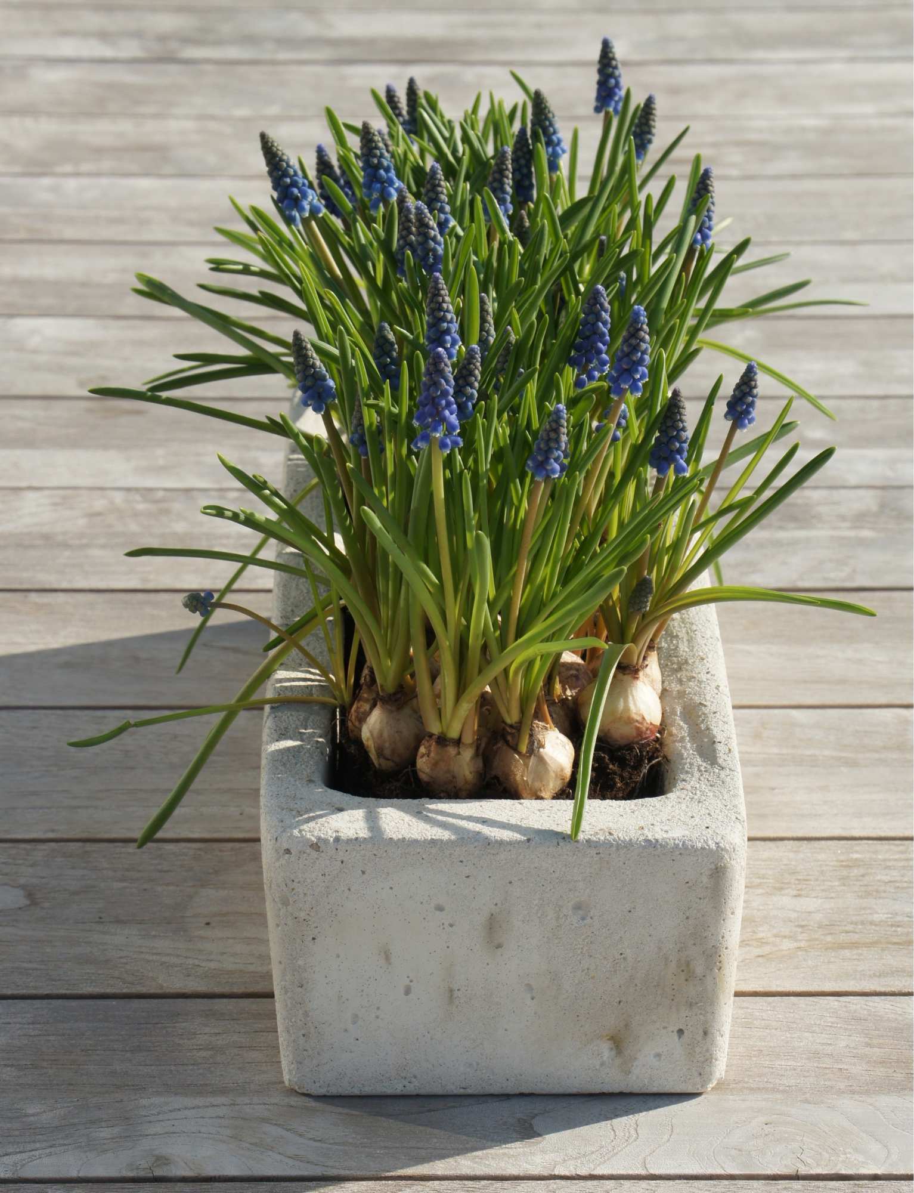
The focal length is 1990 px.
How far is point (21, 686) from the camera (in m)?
0.986
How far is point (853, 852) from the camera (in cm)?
89.2
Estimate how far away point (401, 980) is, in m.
0.742
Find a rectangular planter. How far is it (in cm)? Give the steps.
Location: (505, 915)
Opposite edges: (271, 939), (739, 891)
Apparent size = sqrt((739 - 271)^2 + (939 - 891)^2) = 470 px
True size ≈ 17.4 cm
Distance from the camera = focal length * true size / apparent size = 1990 * 17.4 / 470 = 73.7 cm
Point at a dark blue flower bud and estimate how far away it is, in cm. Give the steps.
Location: (592, 339)
Opposite edges: (582, 388), (600, 286)
Apparent size = sqrt((600 - 582)^2 + (388 - 286)^2) = 104 px
True size ≈ 3.7 cm
Distance from the camera = focal length * true size / apparent size = 1990 * 3.7 / 104 = 70.8 cm
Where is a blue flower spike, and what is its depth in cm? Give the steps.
Location: (437, 405)
Opposite edges: (437, 348), (443, 451)
Apparent size = sqrt((443 - 437)^2 + (451 - 348)^2) = 103 px
True size ≈ 3.3 cm
Distance from the camera = focal length * true size / apparent size = 1990 * 3.3 / 103 = 63.8 cm
